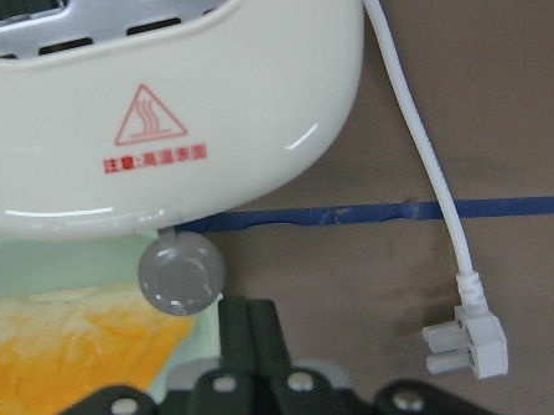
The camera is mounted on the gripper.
* **sensor-to-silver knob near (179, 278) distance (cm):** 16
